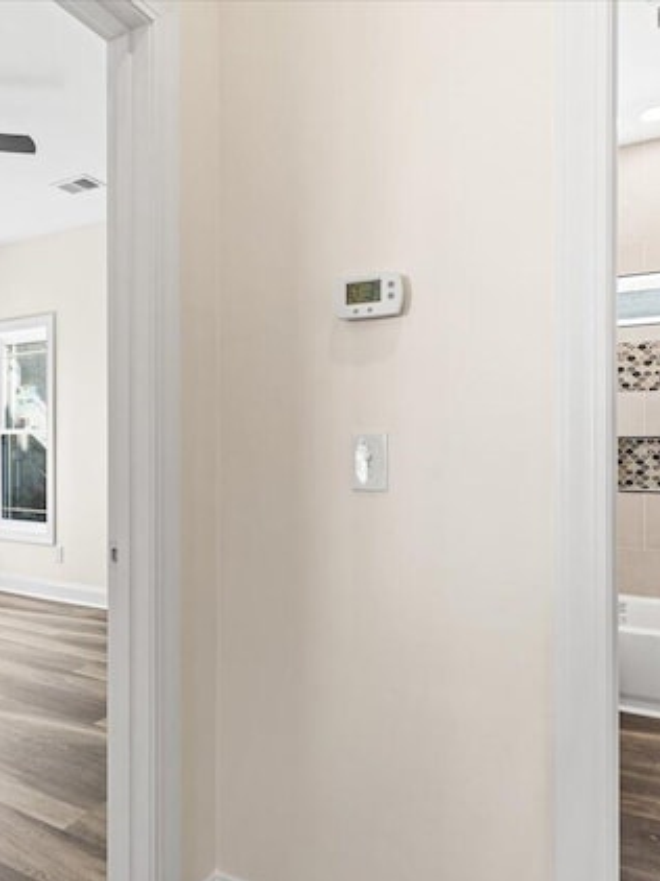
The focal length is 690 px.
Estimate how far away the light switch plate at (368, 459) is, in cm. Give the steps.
Opposite edges: (369, 434), (370, 492)
Real span ≈ 12.8 cm
Span in the image = √((370 - 369)² + (492 - 434)²) = 58 px
Depth = focal length × real span / span in the image = 690 × 12.8 / 58 = 152.3 cm
